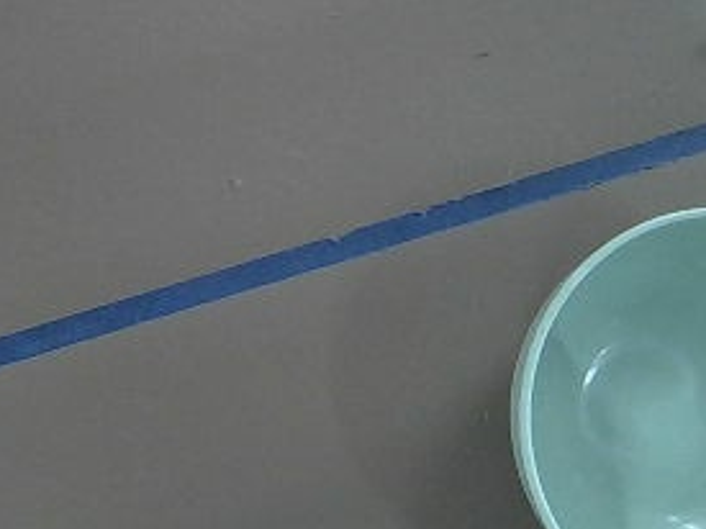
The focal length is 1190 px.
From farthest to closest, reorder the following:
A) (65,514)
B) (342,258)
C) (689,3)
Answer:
1. (689,3)
2. (342,258)
3. (65,514)

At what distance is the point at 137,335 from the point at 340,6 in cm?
14.0

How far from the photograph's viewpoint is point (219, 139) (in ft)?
1.39

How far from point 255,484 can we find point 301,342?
0.169ft

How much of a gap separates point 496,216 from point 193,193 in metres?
0.11

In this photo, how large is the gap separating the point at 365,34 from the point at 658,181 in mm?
120

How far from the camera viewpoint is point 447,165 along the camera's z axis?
17.29 inches

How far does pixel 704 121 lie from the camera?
461 mm

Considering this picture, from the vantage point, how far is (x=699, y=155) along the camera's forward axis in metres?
0.46

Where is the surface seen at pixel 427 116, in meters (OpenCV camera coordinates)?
(0.027, -0.054, 0.439)

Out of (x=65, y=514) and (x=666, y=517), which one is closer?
(x=65, y=514)

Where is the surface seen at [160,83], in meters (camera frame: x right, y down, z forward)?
(-0.068, -0.064, 0.419)

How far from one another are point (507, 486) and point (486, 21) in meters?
0.17

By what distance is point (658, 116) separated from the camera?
457 millimetres

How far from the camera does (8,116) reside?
0.41m

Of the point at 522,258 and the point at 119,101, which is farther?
the point at 522,258

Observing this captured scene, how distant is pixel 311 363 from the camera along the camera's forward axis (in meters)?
0.42

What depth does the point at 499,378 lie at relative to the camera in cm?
43.9

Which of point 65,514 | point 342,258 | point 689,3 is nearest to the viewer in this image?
point 65,514

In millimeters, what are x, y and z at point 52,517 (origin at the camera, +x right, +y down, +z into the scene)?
(-102, 87, 402)

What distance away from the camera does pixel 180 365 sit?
415 millimetres
